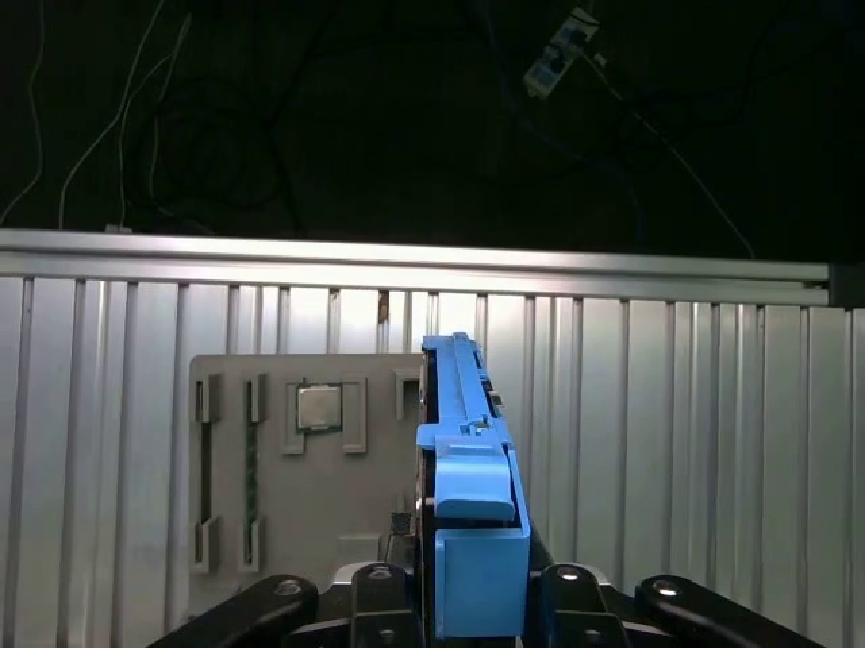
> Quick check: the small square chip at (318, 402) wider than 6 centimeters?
no
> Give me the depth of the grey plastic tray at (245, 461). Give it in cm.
39.3 centimeters, roughly.
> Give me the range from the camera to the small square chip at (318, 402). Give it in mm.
Its depth is about 408 millimeters.
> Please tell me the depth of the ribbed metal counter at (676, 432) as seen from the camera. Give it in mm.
Somewhere near 442 millimeters.
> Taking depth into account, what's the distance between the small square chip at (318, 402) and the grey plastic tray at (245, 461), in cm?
Looks like 6.7 centimeters.
